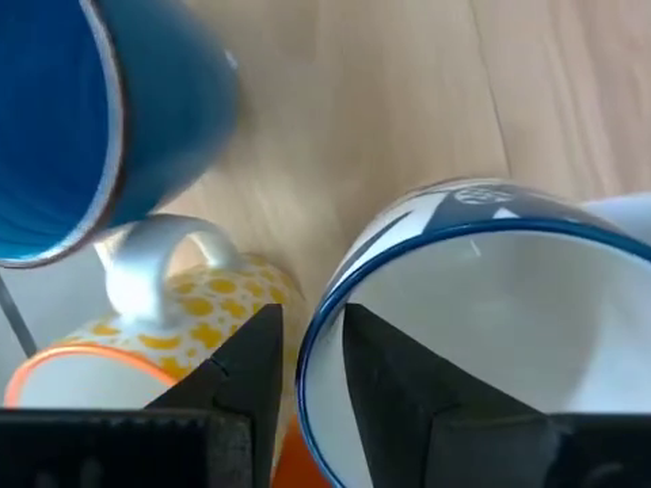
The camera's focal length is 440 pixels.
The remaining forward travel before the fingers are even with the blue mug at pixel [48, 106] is 6.3 cm.
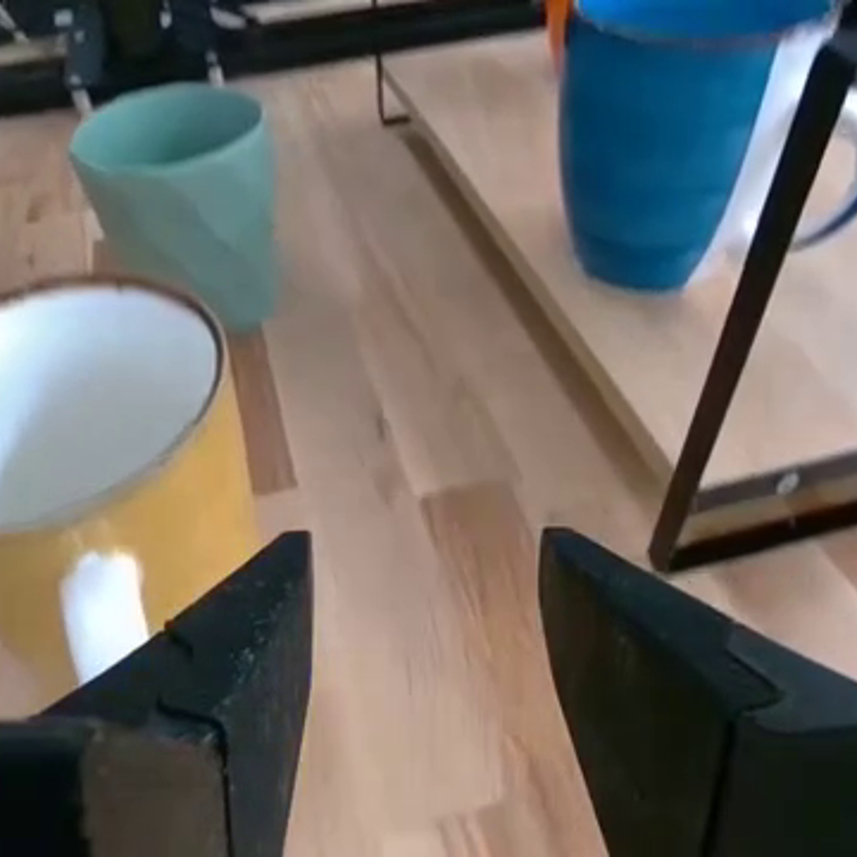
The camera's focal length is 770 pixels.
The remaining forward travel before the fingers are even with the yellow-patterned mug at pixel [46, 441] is 12.4 cm.
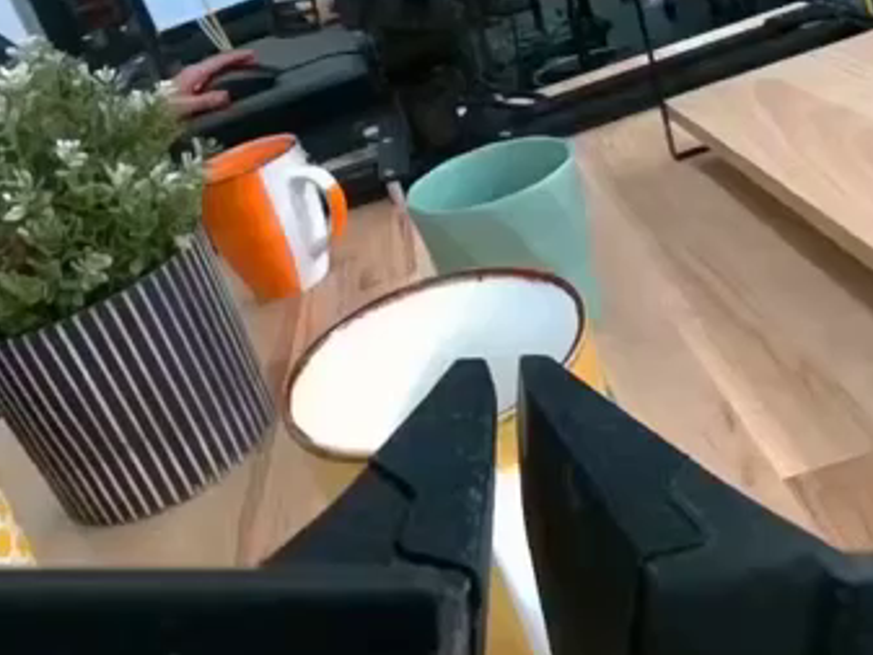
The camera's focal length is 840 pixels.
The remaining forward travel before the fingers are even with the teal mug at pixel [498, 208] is 27.4 cm.
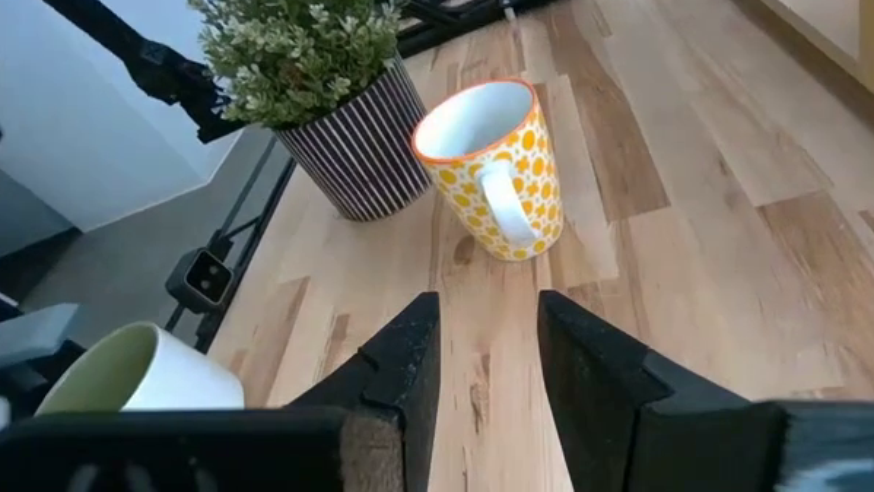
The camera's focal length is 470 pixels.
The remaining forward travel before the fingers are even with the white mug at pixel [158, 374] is 14.4 cm.
